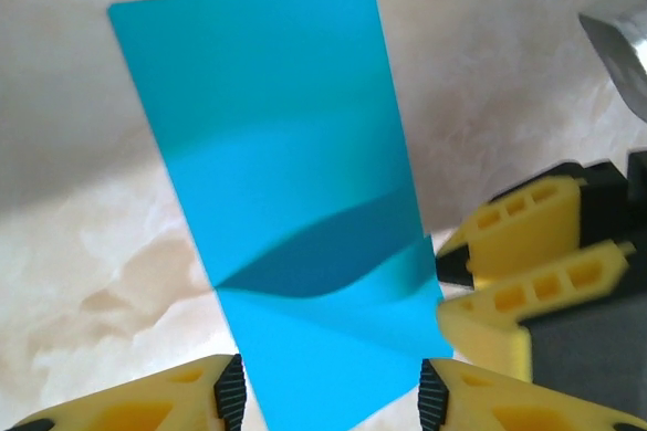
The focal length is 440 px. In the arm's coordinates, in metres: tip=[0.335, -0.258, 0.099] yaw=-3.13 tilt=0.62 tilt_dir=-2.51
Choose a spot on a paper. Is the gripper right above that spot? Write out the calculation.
Paper: pixel (263, 82)
Where the gripper would land: (220, 285)
Gap right in the picture ≈ 0.017 m
Gap up in the picture ≈ 0.077 m
Picture right, in the arm's axes = (cos(yaw), sin(yaw)) = (cos(-3.13), sin(-3.13)) = (-1.000, -0.012)
Picture up, in the arm's axes = (-sin(yaw), cos(yaw)) = (0.012, -1.000)
Move = gap right * picture right + gap up * picture up = 0.017 * (-1.000, -0.012) + 0.077 * (0.012, -1.000) = (-0.016, -0.077) m
New position = tip + move = (0.335, -0.258) + (-0.016, -0.077) = (0.319, -0.335) m
Distance to move = sqrt((-0.016)^2 + (-0.077)^2) = 0.079 m
Lined up (within 0.02 m)? 0.079 >= 0.02, so no
